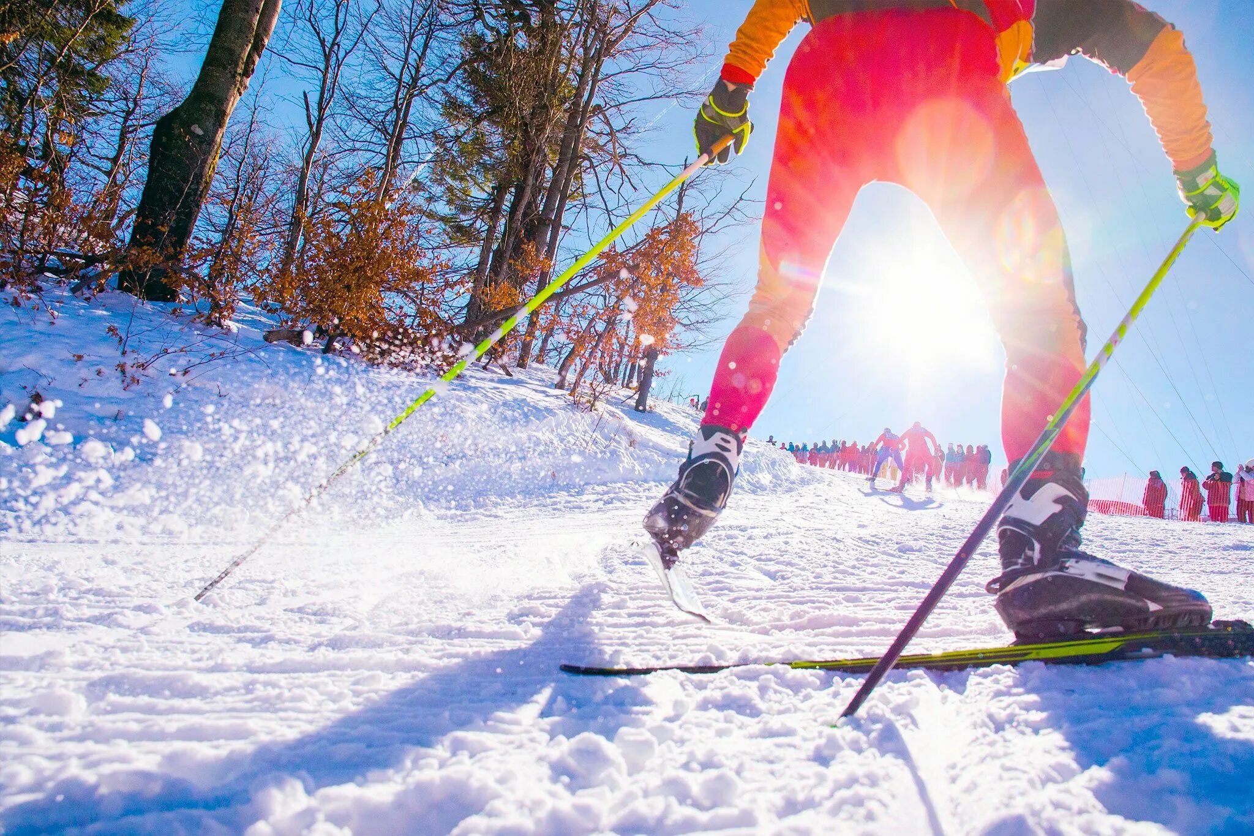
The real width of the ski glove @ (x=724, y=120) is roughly 3.8 inches.
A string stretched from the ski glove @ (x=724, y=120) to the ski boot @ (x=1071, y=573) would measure 32.9 inches.
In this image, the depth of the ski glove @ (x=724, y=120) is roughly 42.2 inches.
